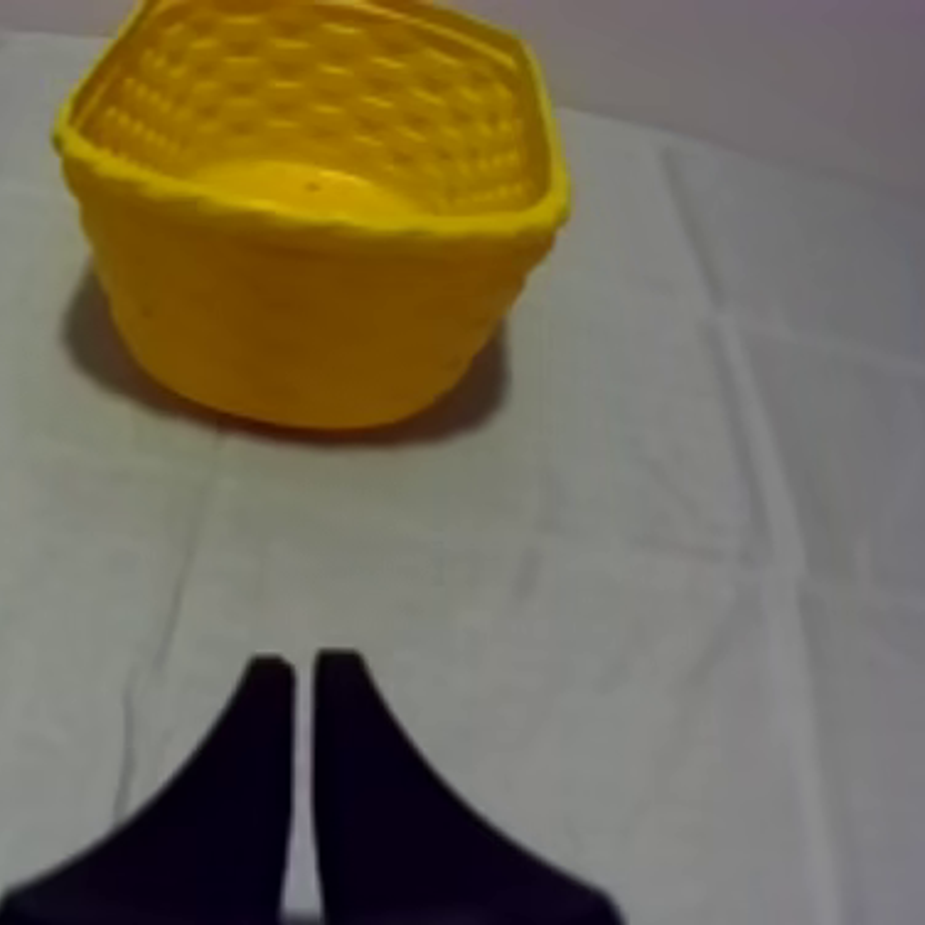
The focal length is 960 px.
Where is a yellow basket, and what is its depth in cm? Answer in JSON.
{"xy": [311, 148], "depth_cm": 48.0}
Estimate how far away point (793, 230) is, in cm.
55.1
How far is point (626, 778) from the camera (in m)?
0.281
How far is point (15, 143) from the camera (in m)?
0.478
